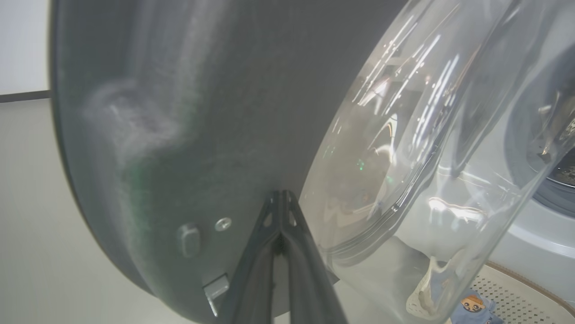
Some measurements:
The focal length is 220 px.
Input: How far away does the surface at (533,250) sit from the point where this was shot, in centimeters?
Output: Estimated at 42.7 centimeters.
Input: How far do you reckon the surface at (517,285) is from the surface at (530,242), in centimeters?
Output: I'd say 10.2 centimeters.
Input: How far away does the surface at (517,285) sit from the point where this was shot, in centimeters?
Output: Somewhere near 45.0 centimeters.
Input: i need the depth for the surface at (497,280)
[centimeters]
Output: Roughly 46.7 centimeters from the viewpoint.
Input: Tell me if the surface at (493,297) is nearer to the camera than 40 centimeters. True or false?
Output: False.
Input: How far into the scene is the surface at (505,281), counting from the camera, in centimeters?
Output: It's 46.1 centimeters away.
